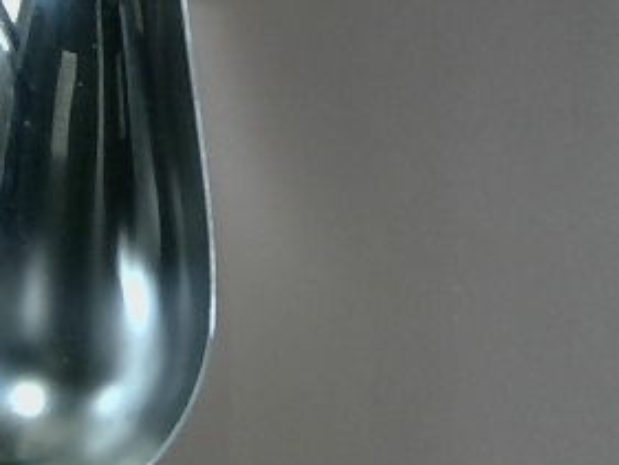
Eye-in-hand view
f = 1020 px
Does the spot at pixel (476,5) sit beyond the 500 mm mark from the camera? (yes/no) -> no
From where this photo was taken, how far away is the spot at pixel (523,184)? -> about 270 mm
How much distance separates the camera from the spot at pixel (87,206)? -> about 262 mm
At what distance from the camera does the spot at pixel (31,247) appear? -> about 262 mm
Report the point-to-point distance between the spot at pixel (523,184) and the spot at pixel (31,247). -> about 129 mm
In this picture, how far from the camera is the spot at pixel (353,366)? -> about 278 mm
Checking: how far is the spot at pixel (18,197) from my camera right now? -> about 263 mm
